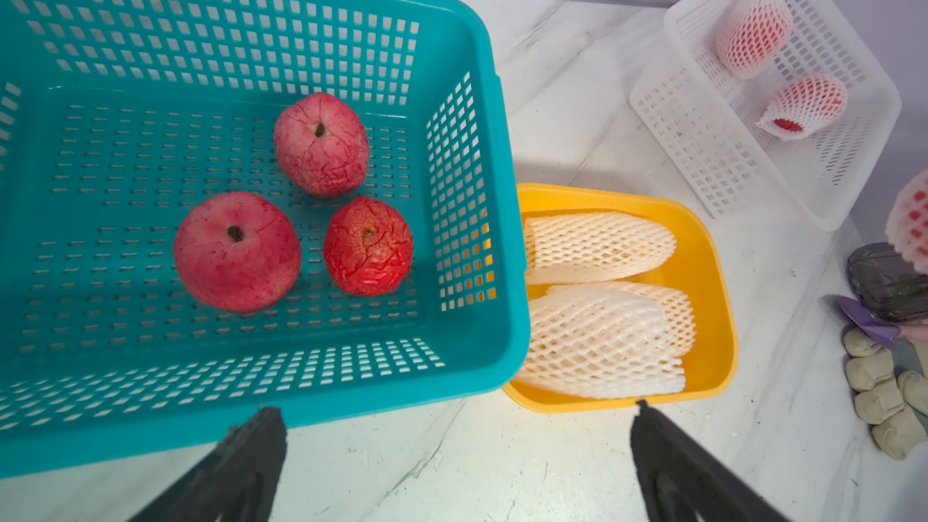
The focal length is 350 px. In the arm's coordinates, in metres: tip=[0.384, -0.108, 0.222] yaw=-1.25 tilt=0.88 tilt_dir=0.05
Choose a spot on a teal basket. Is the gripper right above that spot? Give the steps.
Teal basket: pixel (492, 137)
Where the gripper would land: (407, 403)
Gap right in the picture: about 0.050 m
Gap up in the picture: about 0.156 m
Picture right, in the arm's axes = (cos(yaw), sin(yaw)) = (cos(-1.25), sin(-1.25)) = (0.315, -0.949)
Picture up, in the arm's axes = (-sin(yaw), cos(yaw)) = (0.949, 0.315)
Move = gap right * picture right + gap up * picture up = 0.050 * (0.315, -0.949) + 0.156 * (0.949, 0.315) = (0.164, 0.002) m
Goal = tip + move = (0.384, -0.108) + (0.164, 0.002) = (0.548, -0.106) m
Distance to move = sqrt(0.164^2 + 0.002^2) = 0.164 m
Lined up (within 0.02 m)? 0.164 >= 0.02, so no
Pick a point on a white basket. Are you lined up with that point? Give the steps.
White basket: pixel (703, 166)
Where the gripper would land: (407, 403)
Gap right in the picture: about 0.335 m
Gap up in the picture: about 0.218 m
Picture right, in the arm's axes = (cos(yaw), sin(yaw)) = (cos(-1.25), sin(-1.25)) = (0.315, -0.949)
Picture up, in the arm's axes = (-sin(yaw), cos(yaw)) = (0.949, 0.315)
Move = gap right * picture right + gap up * picture up = 0.335 * (0.315, -0.949) + 0.218 * (0.949, 0.315) = (0.312, -0.249) m
Goal = tip + move = (0.384, -0.108) + (0.312, -0.249) = (0.696, -0.357) m
Distance to move = sqrt(0.312^2 + (-0.249)^2) = 0.399 m
Lined up (within 0.02 m)? 0.399 >= 0.02, so no
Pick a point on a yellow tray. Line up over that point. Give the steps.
Yellow tray: pixel (723, 300)
Where the gripper would land: (407, 403)
Gap right in the picture: about 0.295 m
Gap up in the picture: about 0.070 m
Picture right, in the arm's axes = (cos(yaw), sin(yaw)) = (cos(-1.25), sin(-1.25)) = (0.315, -0.949)
Picture up, in the arm's axes = (-sin(yaw), cos(yaw)) = (0.949, 0.315)
Move = gap right * picture right + gap up * picture up = 0.295 * (0.315, -0.949) + 0.070 * (0.949, 0.315) = (0.159, -0.258) m
Goal = tip + move = (0.384, -0.108) + (0.159, -0.258) = (0.543, -0.366) m
Distance to move = sqrt(0.159^2 + (-0.258)^2) = 0.303 m
Lined up before moving (within 0.02 m)? 0.303 >= 0.02, so no
